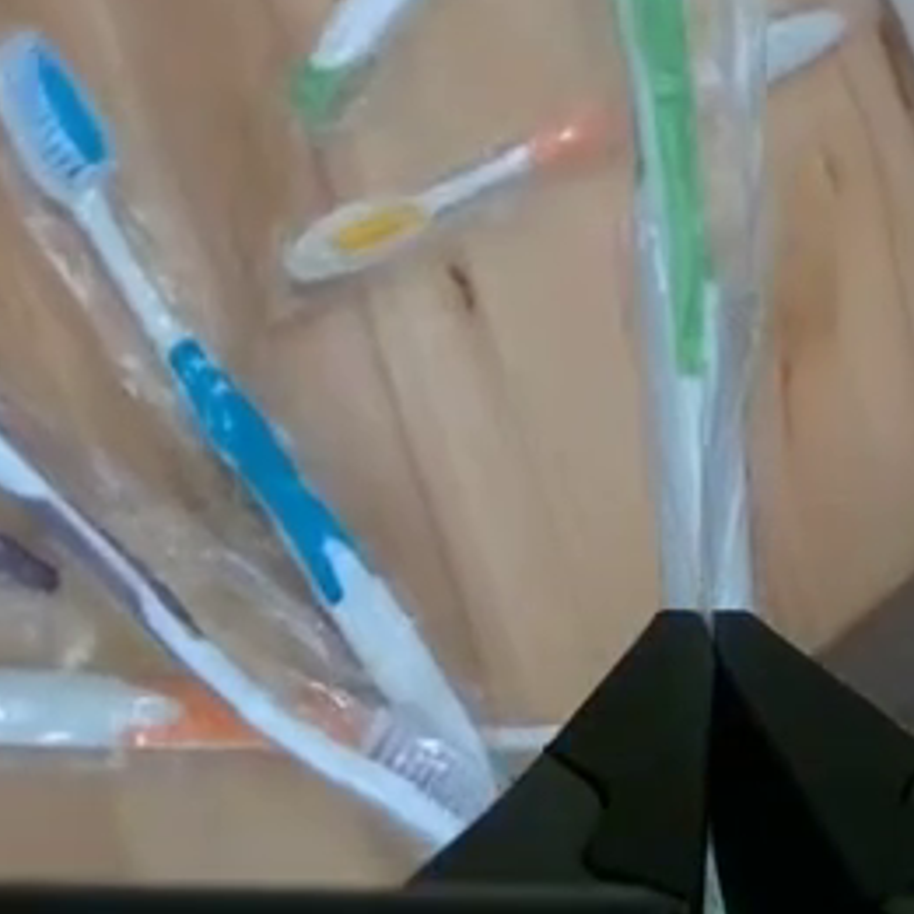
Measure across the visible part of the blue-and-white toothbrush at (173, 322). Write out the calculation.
True size ≈ 15.2 cm
Edge pixels: (1, 44), (413, 711)
Apparent size = sqrt((413 - 1)^2 + (711 - 44)^2) = 784 px
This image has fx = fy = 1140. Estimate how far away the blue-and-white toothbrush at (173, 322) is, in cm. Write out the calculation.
Depth = focal length * true size / apparent size = 1140 * 15.2 / 784 = 22.1 cm
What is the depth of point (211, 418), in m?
0.225
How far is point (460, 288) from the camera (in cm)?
26.0
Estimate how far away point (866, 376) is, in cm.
31.0
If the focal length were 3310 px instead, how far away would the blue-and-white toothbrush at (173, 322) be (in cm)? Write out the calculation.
Depth = focal length * true size / apparent size = 3310 * 15.2 / 784 = 64.2 cm
